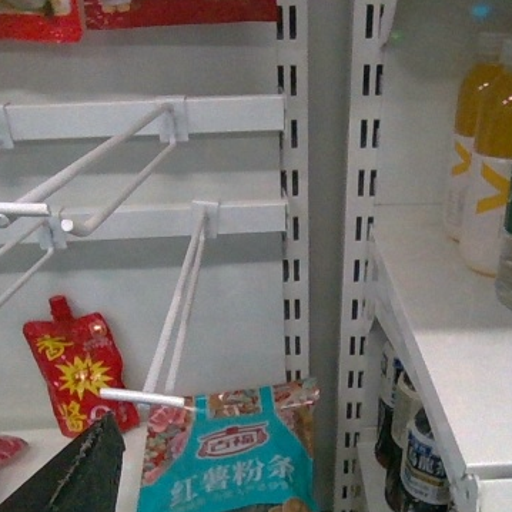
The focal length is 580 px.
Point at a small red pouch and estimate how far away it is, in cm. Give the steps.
Position in the image: (76, 352)
Edge pixels: (45, 380), (119, 352)
Size in pixels = sqrt((119 - 45)**2 + (380 - 352)**2) = 79 px
True size ~ 8.8 cm
Depth = focal length * true size / size in pixels = 580 * 8.8 / 79 = 64.6 cm
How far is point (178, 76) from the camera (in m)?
0.505
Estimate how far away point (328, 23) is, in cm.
51.7
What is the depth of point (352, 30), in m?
0.511
